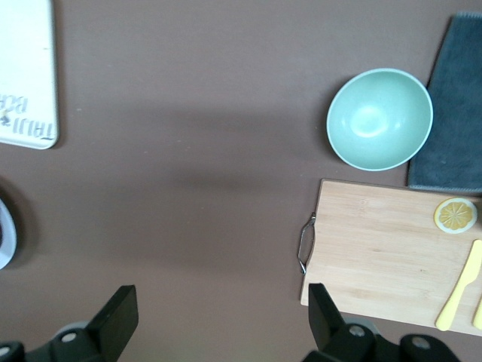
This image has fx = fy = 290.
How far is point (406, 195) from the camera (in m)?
0.446
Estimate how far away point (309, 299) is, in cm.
14.4
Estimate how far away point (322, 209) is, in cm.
46.9
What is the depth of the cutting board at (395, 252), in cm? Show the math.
True size ≈ 23.7 cm
Endpoints: (315, 239), (463, 264)
Size in pixels = √((463 − 315)² + (264 − 239)²) = 150 px
Distance from the camera = focal length × true size / size in pixels = 290 × 23.7 / 150 = 45.8 cm
